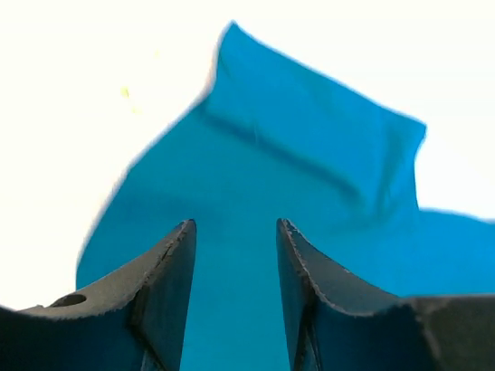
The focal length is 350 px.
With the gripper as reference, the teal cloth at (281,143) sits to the right.
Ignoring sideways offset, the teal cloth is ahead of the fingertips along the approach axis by 92 millimeters.
